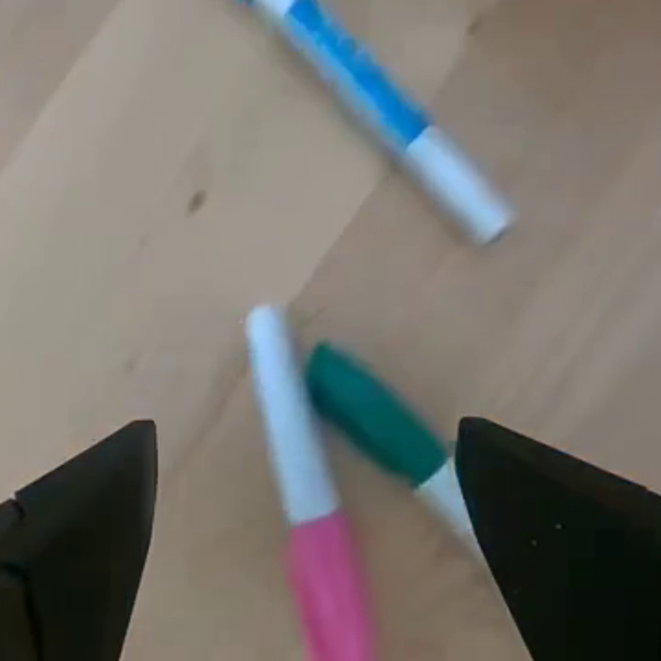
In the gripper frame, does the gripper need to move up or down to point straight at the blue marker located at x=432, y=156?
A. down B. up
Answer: B. up
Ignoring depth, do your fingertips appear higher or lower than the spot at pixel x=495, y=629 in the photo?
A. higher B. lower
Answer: A. higher
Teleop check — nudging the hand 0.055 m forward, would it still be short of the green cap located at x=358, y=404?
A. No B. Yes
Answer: A. No
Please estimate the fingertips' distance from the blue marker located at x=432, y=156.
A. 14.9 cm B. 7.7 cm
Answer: B. 7.7 cm
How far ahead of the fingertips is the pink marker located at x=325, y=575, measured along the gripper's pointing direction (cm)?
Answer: 1.0 cm
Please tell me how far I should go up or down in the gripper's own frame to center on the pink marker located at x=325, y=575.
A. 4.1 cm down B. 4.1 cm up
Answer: A. 4.1 cm down
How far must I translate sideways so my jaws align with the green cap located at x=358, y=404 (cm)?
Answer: 1.5 cm right
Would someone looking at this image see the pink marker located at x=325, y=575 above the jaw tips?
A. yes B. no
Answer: B. no
